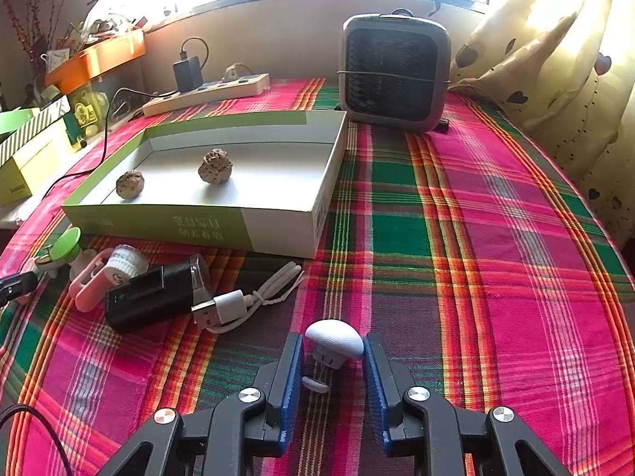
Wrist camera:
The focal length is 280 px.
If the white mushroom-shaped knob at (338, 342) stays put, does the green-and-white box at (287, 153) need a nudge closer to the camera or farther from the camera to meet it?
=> Closer.
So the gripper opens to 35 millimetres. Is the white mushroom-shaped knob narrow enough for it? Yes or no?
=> Yes.
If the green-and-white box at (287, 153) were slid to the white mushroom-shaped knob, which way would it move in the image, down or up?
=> Down.
